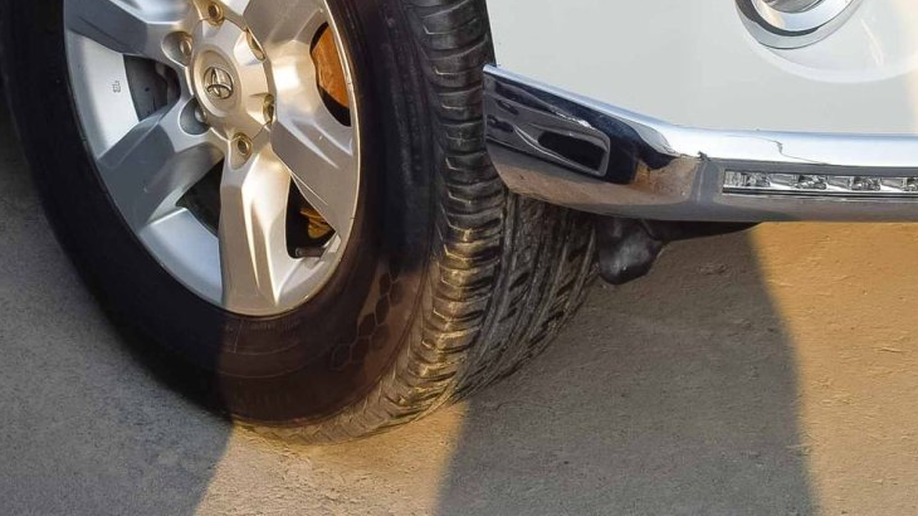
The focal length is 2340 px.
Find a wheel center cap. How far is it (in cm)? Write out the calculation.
Position in the image: (228, 79)
Edges: (211, 24), (248, 135)
Apparent size = √((248 - 211)² + (135 - 24)²) = 117 px
Actual size ≈ 12.4 cm
Distance = focal length · actual size / apparent size = 2340 · 12.4 / 117 = 248.0 cm
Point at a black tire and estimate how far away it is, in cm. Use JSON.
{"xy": [392, 22], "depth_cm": 222.4}
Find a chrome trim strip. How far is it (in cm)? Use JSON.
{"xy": [701, 165], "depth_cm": 207.3}
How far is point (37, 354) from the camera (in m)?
2.789
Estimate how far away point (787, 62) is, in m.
2.092
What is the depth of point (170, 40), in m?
2.563
